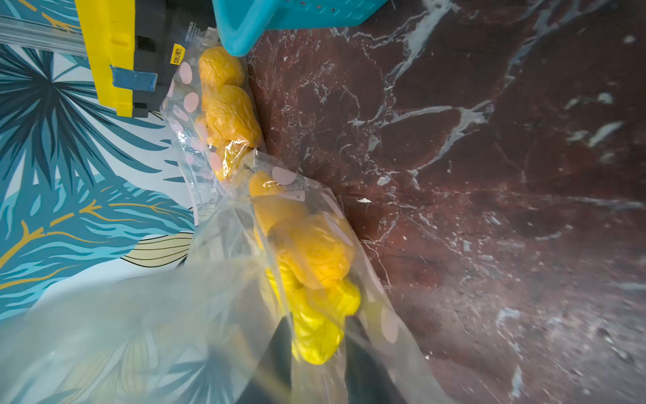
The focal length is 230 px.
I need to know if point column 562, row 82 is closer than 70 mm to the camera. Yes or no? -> No
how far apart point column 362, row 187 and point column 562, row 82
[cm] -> Approximately 14 cm
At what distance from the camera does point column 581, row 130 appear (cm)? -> Approximately 11 cm
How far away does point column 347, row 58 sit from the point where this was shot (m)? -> Approximately 0.21 m
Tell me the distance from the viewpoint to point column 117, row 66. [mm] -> Approximately 334 mm
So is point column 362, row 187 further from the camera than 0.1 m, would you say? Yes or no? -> Yes
